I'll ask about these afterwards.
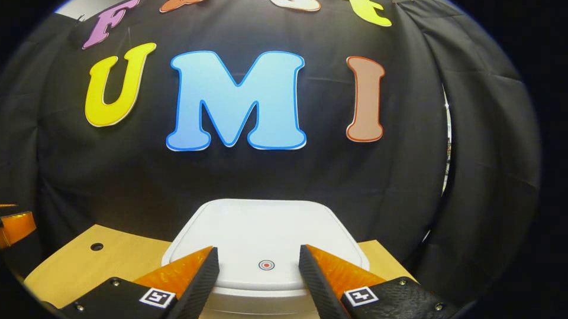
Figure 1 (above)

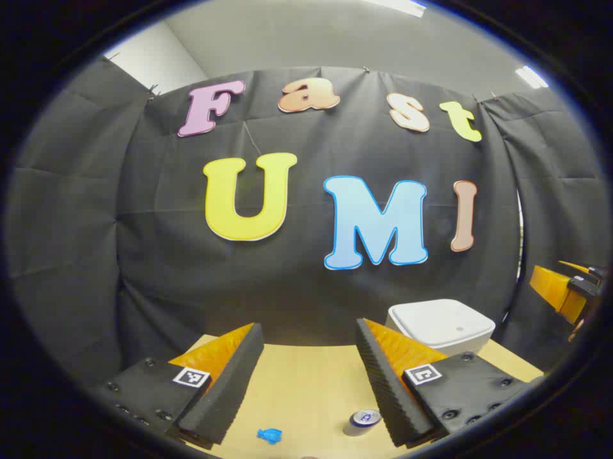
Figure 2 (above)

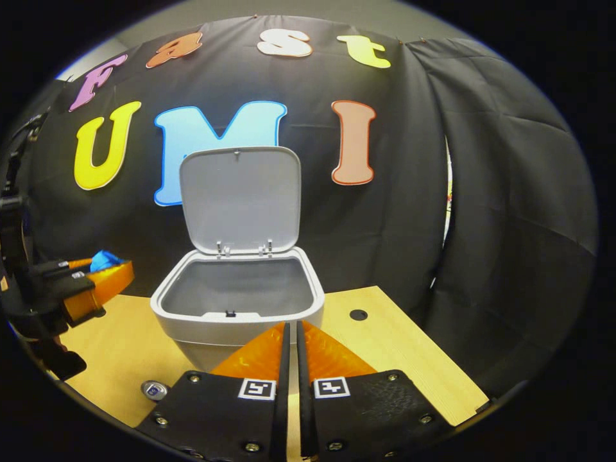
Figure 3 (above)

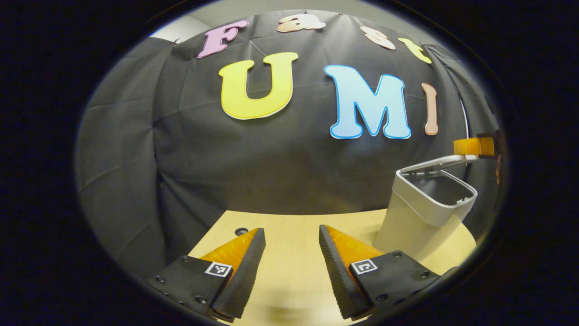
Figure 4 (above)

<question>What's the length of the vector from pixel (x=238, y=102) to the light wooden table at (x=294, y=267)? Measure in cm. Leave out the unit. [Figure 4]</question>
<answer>67.7</answer>
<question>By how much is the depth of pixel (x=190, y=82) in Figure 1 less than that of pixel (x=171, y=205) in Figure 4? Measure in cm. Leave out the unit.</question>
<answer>26.2</answer>
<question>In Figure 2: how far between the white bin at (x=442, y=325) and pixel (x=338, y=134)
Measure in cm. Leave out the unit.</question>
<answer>74.4</answer>
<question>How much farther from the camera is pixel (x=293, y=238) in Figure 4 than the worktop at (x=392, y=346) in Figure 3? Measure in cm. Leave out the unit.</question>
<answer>7.8</answer>
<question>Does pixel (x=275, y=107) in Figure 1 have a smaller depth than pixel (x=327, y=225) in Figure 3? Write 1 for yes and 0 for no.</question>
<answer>1</answer>
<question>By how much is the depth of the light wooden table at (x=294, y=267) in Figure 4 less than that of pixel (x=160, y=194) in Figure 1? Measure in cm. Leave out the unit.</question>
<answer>9.9</answer>
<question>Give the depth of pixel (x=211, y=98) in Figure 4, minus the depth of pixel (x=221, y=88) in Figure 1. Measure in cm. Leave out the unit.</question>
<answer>8.2</answer>
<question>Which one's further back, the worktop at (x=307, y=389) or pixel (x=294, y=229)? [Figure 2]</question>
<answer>pixel (x=294, y=229)</answer>
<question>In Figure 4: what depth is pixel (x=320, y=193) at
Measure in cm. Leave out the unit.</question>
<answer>56.0</answer>
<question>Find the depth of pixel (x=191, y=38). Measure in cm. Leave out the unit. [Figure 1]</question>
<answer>39.3</answer>
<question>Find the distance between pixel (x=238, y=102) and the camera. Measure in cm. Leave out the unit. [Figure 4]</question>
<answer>48.3</answer>
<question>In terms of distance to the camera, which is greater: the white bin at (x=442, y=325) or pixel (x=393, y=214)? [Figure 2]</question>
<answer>pixel (x=393, y=214)</answer>
